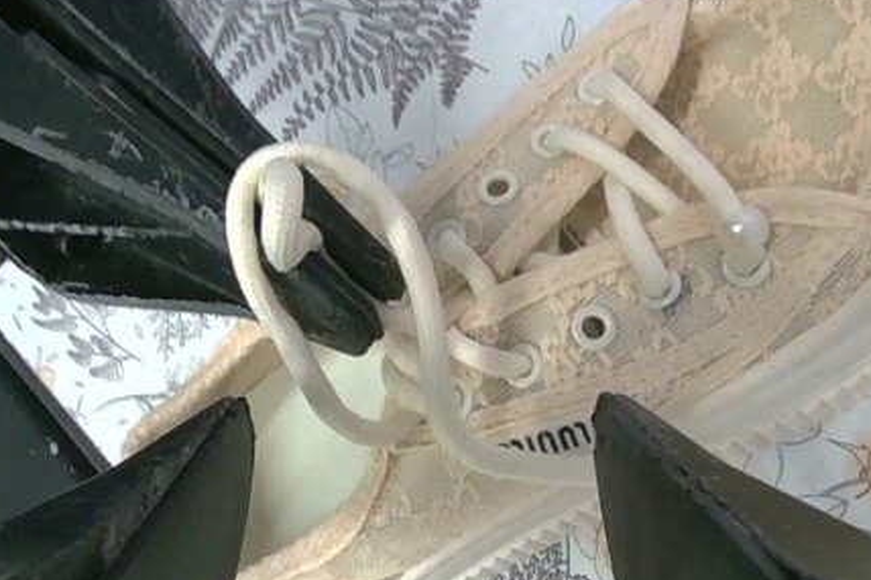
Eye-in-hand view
Is the shoe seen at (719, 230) positioned to the left or right of the gripper in this frame?
Right.
